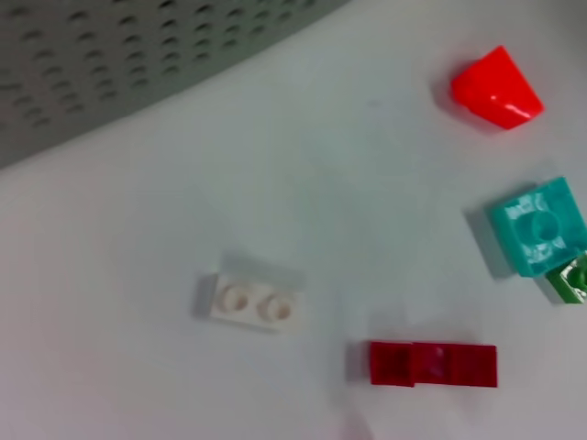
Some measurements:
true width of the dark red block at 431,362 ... 0.6 in
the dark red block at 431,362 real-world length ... 1.3 in
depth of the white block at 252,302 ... 7.9 in
